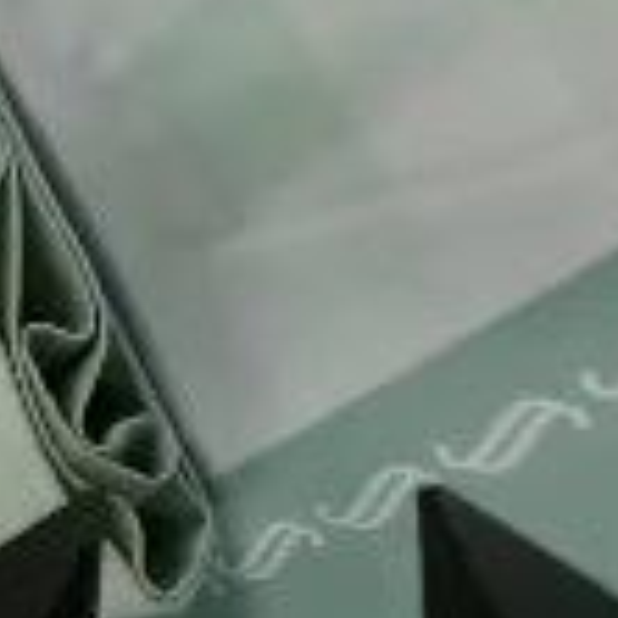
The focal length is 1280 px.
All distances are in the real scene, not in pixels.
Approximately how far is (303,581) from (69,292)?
85mm

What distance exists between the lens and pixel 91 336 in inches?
11.42

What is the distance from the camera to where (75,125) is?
289mm

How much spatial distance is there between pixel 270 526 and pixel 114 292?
0.213 feet

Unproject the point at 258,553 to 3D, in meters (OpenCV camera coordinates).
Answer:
(-0.012, 0.056, 0.293)

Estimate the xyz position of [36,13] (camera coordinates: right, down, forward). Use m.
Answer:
(-0.062, -0.067, 0.287)

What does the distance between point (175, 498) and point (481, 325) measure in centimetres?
9.2

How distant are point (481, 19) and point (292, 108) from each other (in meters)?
0.045

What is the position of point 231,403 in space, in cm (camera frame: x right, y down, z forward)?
(-1.7, 2.1, 28.4)

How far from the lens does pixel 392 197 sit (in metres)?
0.243

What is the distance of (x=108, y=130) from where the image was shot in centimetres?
28.4

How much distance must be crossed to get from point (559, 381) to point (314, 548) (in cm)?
7.7

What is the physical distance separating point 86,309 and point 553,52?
127mm

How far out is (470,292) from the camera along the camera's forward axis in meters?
0.239

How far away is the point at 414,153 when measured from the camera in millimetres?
238

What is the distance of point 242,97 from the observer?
0.258 m

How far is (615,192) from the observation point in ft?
0.715

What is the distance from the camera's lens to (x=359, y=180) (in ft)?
0.810
